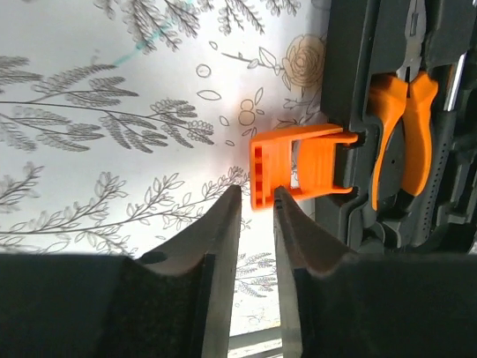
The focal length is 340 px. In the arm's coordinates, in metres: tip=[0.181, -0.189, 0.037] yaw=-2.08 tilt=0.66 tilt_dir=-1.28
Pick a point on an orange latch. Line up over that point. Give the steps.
Orange latch: pixel (271, 146)
Where the gripper would land: (252, 190)
Error right in the image ≈ 0.009 m
Error up in the image ≈ 0.018 m
Image right, in the arm's axes = (cos(yaw), sin(yaw)) = (cos(-2.08), sin(-2.08)) = (-0.487, -0.873)
Image up, in the arm's axes = (-sin(yaw), cos(yaw)) = (0.873, -0.487)
Move = error right × image right + error up × image up = 0.009 × (-0.487, -0.873) + 0.018 × (0.873, -0.487) = (0.011, -0.017) m
Target = tip + move = (0.181, -0.189) + (0.011, -0.017) = (0.192, -0.206) m
Length of the move = √(0.011² + (-0.017)²) = 0.02025 m
Lined up already (within 0.02 m)? 0.02025 ≥ 0.02, so no
